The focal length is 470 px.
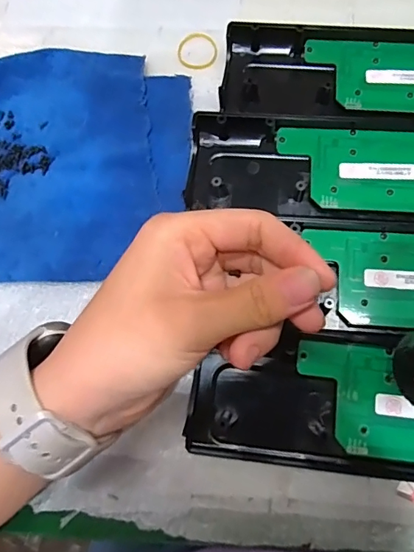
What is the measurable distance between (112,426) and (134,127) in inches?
7.37

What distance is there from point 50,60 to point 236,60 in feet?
0.429

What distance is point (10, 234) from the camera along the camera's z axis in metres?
0.300

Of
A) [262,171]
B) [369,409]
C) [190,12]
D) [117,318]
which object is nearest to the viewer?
[117,318]

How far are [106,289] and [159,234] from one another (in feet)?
0.103

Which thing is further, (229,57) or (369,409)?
(229,57)

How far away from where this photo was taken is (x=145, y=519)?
0.260 m

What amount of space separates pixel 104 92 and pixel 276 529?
10.99 inches

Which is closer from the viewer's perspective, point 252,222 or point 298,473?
point 252,222

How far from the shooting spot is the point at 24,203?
303 millimetres

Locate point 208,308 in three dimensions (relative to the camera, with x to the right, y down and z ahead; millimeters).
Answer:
(1, 12, 184)

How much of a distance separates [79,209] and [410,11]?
0.898ft

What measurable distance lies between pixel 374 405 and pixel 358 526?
0.201 ft

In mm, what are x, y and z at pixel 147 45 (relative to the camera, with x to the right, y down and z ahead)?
(-44, -169, 329)

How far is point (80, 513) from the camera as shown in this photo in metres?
0.265

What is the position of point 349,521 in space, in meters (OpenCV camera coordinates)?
(0.074, 0.124, 0.249)

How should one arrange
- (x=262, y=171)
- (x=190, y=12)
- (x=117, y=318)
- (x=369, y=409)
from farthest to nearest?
(x=190, y=12) > (x=262, y=171) > (x=369, y=409) > (x=117, y=318)

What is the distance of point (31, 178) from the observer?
307 millimetres

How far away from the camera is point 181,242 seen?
196 mm

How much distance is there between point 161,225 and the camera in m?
0.200

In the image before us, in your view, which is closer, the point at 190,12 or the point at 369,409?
the point at 369,409

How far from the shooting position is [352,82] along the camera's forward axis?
29.1 cm

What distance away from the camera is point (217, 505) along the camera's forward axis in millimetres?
259
